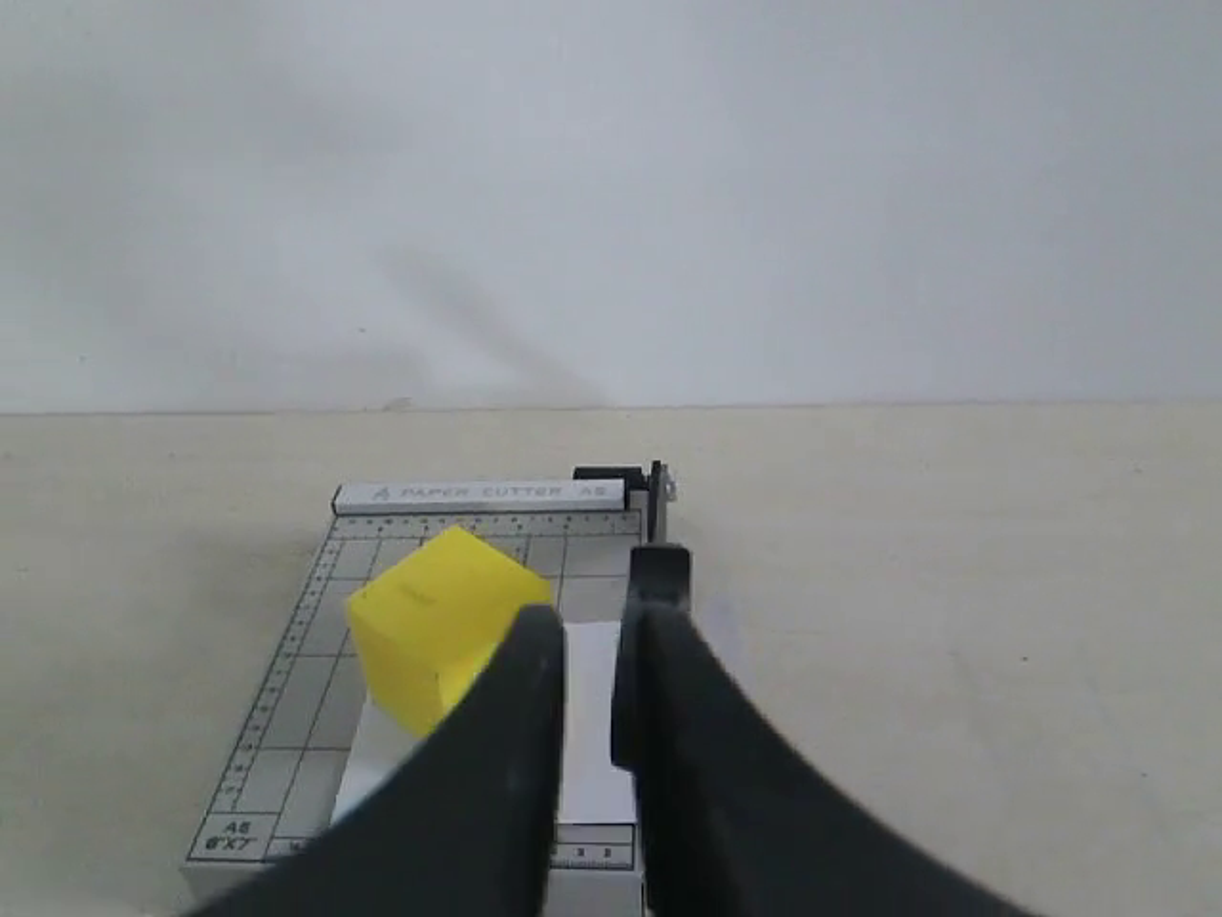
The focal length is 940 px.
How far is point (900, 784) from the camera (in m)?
0.411
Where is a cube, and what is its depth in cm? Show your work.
Position in the image: (430, 621)
Endpoints: (369, 689), (495, 550)
Size in the image = sqrt((495 - 369)**2 + (689 - 550)**2) = 188 px
True size ~ 8.1 cm
Depth = focal length * true size / size in the image = 940 * 8.1 / 188 = 40.5 cm
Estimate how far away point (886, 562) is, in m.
0.518
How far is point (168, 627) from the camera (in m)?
0.515
